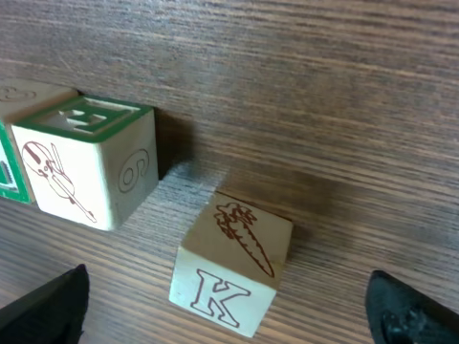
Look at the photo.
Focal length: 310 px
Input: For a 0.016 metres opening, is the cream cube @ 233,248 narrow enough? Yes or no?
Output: No.
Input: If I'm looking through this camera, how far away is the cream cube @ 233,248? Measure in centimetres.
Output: 9.1 centimetres.
